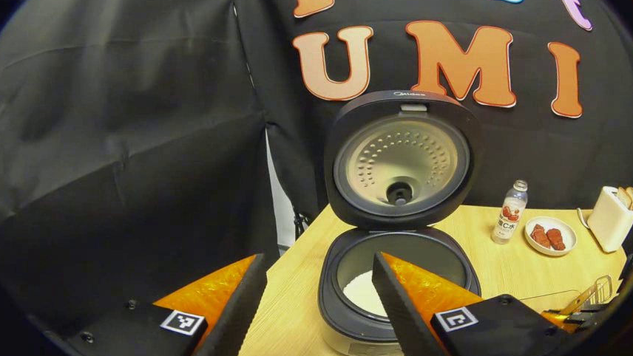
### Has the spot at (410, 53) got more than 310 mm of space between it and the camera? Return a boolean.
true

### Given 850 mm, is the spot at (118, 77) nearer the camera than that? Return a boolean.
true

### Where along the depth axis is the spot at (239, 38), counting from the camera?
~893 mm

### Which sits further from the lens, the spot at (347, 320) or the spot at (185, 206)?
the spot at (185, 206)

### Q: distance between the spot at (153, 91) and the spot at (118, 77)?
~135 mm

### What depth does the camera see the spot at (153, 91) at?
~540 mm

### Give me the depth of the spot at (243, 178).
~991 mm

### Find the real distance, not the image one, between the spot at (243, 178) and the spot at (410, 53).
~859 mm

